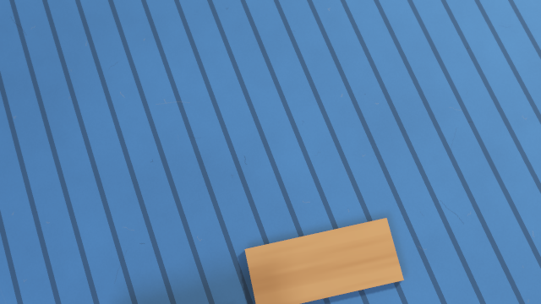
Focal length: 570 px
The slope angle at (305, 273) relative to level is 0°.
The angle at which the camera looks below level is 74°.
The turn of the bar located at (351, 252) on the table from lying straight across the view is 12°.
